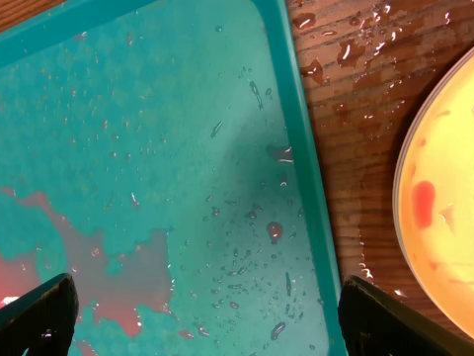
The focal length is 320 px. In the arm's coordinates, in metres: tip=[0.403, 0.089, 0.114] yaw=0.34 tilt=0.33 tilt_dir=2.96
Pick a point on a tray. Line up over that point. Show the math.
Tray: at (219, 178)
Spot straight below the gripper: (260, 186)
Gap right in the picture ≈ -0.027 m
Gap up in the picture ≈ 0.003 m
Picture right, in the arm's axes = (cos(yaw), sin(yaw)) = (cos(0.34), sin(0.34)) = (0.943, 0.333)
Picture up, in the arm's axes = (-sin(yaw), cos(yaw)) = (-0.333, 0.943)
Move = gap right × picture right + gap up × picture up = -0.027 × (0.943, 0.333) + 0.003 × (-0.333, 0.943) = (-0.026, -0.006) m
Goal = tip + move = (0.403, 0.089) + (-0.026, -0.006) = (0.377, 0.083) m
Distance to move = √((-0.026)² + (-0.006)²) = 0.027 m
Already lined up (within 0.02 m)? 0.027 ≥ 0.02, so no
